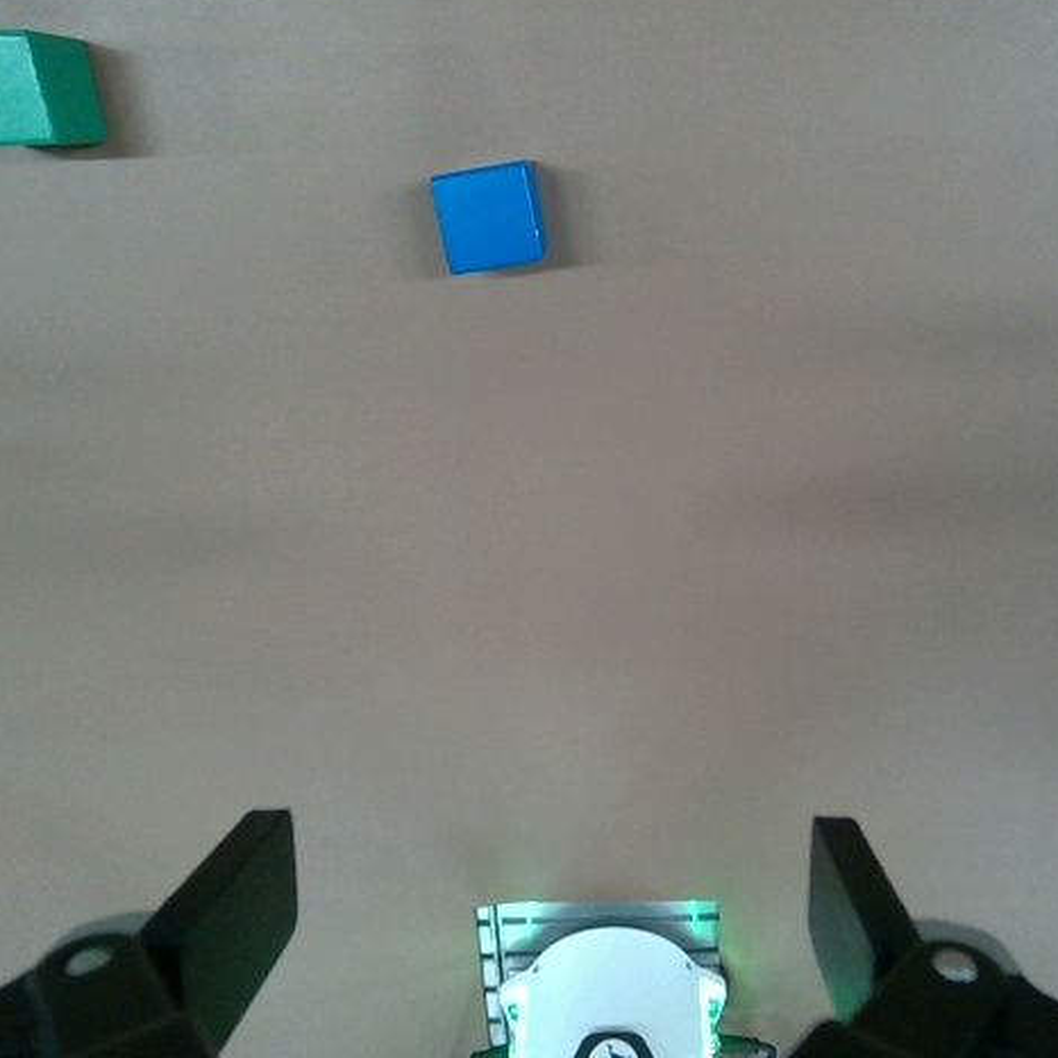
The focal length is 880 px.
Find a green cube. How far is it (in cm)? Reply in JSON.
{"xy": [17, 87], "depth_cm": 42.1}
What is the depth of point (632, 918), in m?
0.721
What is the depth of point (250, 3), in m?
0.452
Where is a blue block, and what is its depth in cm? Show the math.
Pixel: (491, 223)
Opposite edges: (481, 169), (498, 267)
Size in pixels = sqrt((498 - 481)^2 + (267 - 169)^2) = 99 px
Actual size ≈ 4.9 cm
Depth = focal length * actual size / size in pixels = 880 * 4.9 / 99 = 43.6 cm
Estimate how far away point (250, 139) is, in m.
0.478
